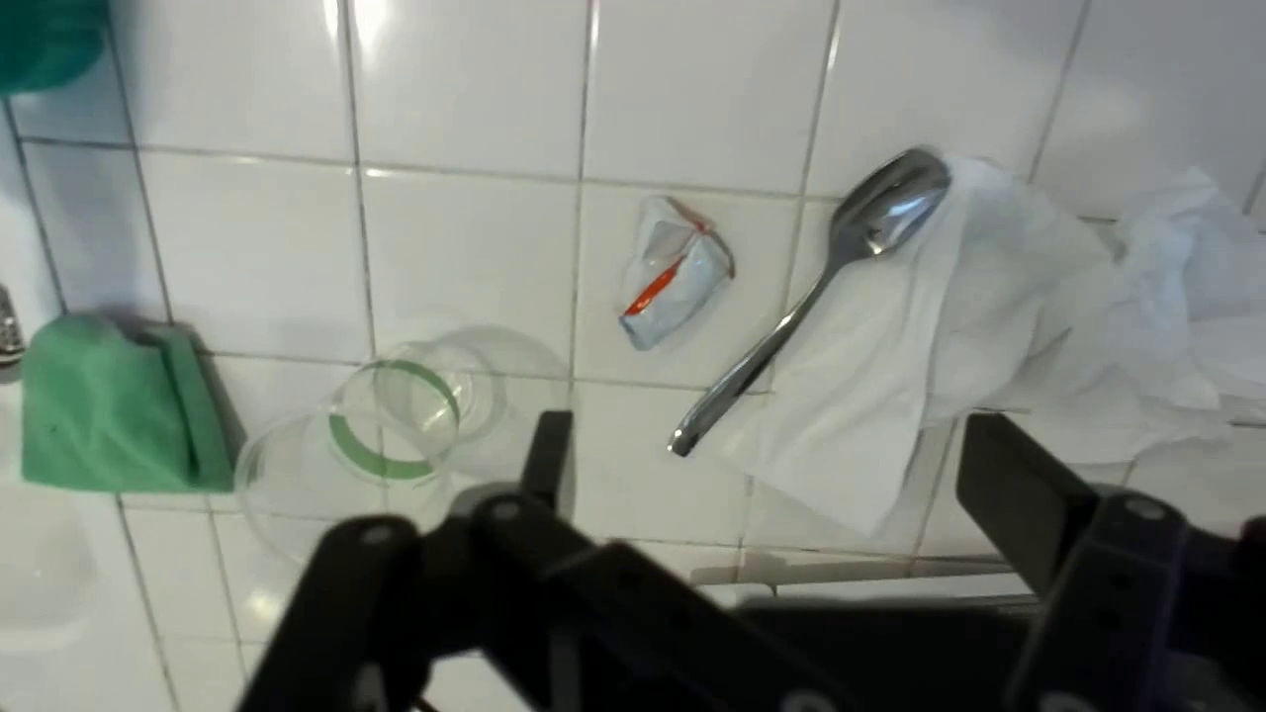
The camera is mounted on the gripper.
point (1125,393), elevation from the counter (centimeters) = 1.9
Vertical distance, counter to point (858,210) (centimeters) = 1.7
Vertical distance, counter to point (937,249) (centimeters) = 1.9
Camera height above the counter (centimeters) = 36.1
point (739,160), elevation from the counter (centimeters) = 0.0
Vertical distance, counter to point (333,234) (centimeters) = 0.0
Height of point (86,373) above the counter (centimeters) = 1.6
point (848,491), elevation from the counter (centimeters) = 4.0
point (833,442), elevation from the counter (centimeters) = 2.0
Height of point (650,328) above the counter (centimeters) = 1.8
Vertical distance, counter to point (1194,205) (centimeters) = 2.0
